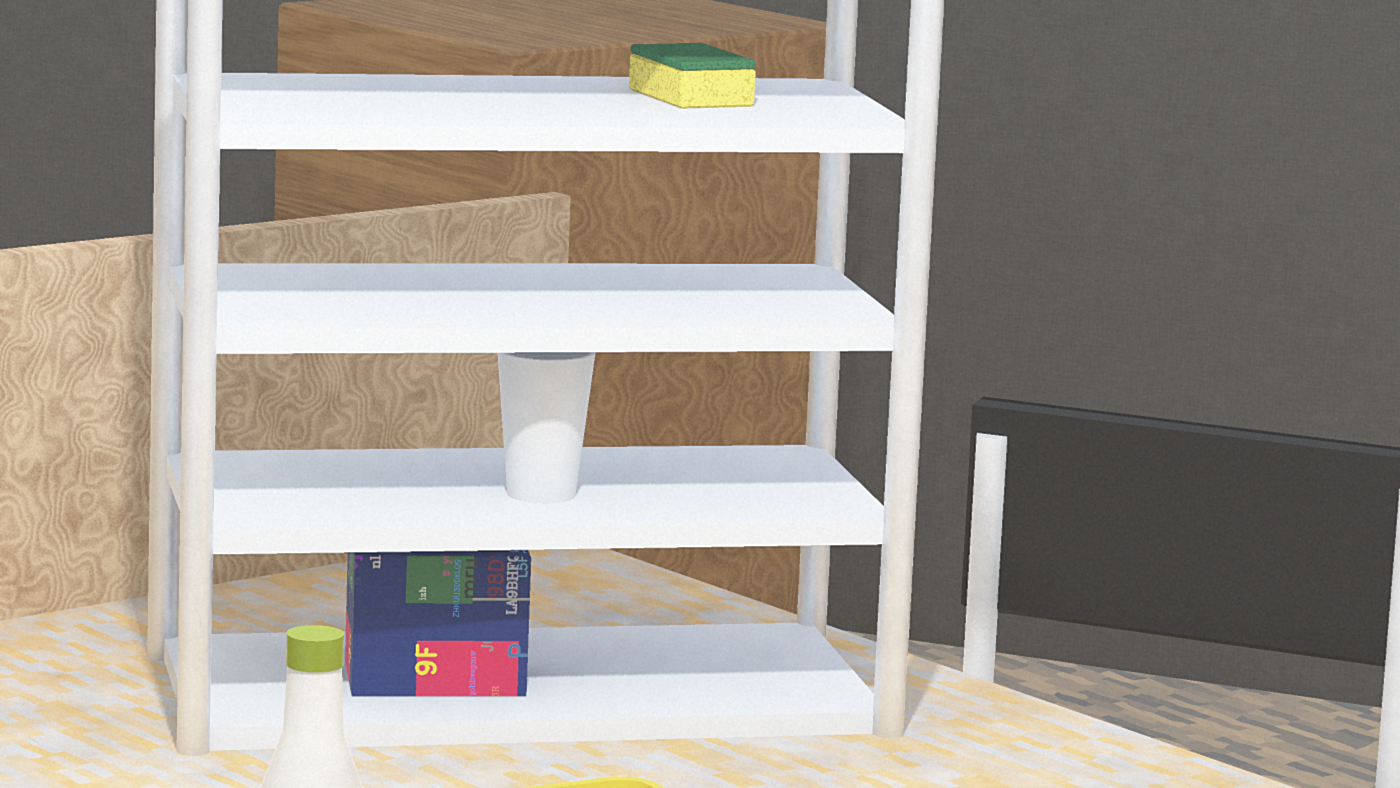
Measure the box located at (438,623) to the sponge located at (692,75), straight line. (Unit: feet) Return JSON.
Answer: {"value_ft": 1.3}
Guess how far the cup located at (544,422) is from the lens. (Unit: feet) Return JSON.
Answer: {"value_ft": 9.1}
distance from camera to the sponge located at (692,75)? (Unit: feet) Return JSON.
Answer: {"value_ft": 9.1}
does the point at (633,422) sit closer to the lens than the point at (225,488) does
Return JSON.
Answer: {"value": false}
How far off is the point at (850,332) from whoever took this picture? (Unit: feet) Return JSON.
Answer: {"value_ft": 9.0}
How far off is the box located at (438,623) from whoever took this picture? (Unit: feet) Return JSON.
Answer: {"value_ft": 9.2}
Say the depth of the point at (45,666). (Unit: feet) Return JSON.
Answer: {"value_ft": 9.5}
